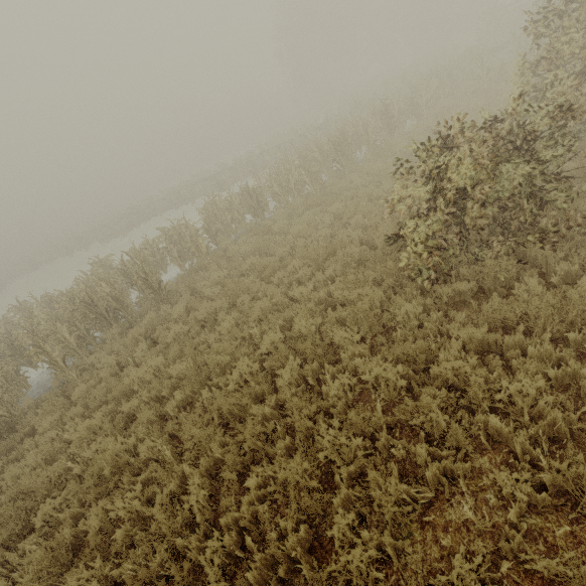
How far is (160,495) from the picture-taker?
449cm

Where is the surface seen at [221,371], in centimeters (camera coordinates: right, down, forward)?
(-150, 162, 665)

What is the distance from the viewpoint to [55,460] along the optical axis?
6642 millimetres

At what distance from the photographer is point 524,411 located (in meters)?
3.69

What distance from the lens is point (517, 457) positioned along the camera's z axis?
3.55 meters

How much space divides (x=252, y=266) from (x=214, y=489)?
6.52 meters

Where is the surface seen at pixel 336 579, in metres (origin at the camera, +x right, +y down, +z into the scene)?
(0.45, 2.97, 3.31)

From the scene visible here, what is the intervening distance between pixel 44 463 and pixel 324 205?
34.7 ft

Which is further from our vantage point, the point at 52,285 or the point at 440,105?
the point at 52,285

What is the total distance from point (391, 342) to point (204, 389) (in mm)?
3838

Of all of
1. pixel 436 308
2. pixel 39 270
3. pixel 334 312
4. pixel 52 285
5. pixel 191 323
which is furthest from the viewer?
pixel 39 270

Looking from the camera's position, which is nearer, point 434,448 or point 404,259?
point 434,448

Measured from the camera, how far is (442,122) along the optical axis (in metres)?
13.9

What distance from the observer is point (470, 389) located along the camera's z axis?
13.3 feet

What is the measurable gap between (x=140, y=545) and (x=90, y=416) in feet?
13.7

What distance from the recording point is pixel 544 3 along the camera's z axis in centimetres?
1369

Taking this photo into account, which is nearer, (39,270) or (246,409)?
(246,409)

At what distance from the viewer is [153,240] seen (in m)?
15.2

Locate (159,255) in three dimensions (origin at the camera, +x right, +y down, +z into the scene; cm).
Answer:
(-608, -171, 1460)

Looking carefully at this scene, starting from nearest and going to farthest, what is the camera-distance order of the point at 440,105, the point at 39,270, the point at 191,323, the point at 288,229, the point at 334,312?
1. the point at 334,312
2. the point at 191,323
3. the point at 288,229
4. the point at 440,105
5. the point at 39,270

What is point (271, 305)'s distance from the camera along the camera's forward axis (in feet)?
24.3

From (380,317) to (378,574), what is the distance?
3.91m

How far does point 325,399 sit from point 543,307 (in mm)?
3230
